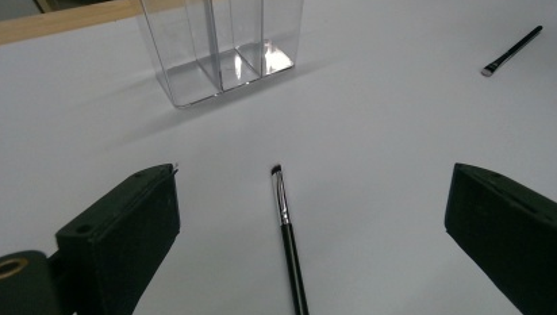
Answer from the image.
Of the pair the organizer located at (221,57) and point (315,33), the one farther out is point (315,33).
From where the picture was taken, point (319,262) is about 18.0 centimeters away.
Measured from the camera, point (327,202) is 20.6 centimeters away.
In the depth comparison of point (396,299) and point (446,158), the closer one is point (396,299).
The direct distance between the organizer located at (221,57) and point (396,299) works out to 21.2 centimeters.
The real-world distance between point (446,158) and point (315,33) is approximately 20.1 centimeters.
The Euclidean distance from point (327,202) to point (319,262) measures 4.4 centimeters.
